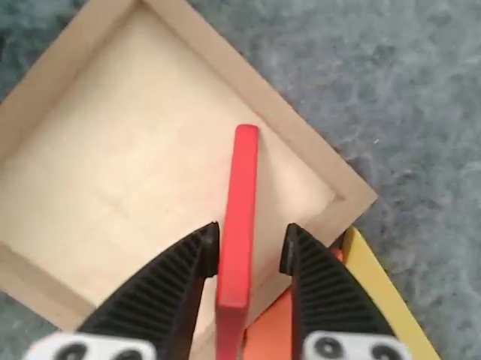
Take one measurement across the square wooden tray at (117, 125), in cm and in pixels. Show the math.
Actual size ≈ 13.1 cm
Opposite edges: (27, 305), (258, 74)
Size in pixels = √((258 - 27)² + (305 - 74)²) = 327 px
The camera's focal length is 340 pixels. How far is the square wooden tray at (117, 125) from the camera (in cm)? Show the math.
Depth = focal length · actual size / size in pixels = 340 · 13.1 / 327 = 13.6 cm
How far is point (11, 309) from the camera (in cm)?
13.9
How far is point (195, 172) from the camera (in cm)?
13.9
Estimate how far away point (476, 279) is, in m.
0.17
